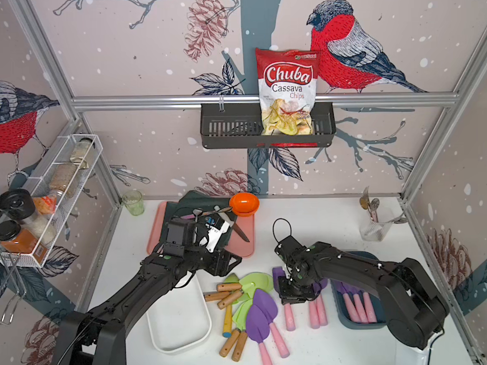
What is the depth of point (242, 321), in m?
0.89
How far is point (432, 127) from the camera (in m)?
1.05
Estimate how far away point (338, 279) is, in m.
0.65
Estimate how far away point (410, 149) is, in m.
1.14
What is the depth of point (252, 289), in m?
0.95
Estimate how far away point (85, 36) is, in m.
0.82
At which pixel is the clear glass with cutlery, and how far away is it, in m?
(372, 230), 1.053 m
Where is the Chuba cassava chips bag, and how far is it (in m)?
(286, 79), 0.833 m
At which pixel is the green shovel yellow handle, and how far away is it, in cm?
(226, 331), 84.8 cm
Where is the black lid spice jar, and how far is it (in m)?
(18, 203), 0.629 m
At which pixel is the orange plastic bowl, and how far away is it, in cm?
(242, 203), 115.0 cm
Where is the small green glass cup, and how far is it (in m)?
(133, 199), 1.180 m
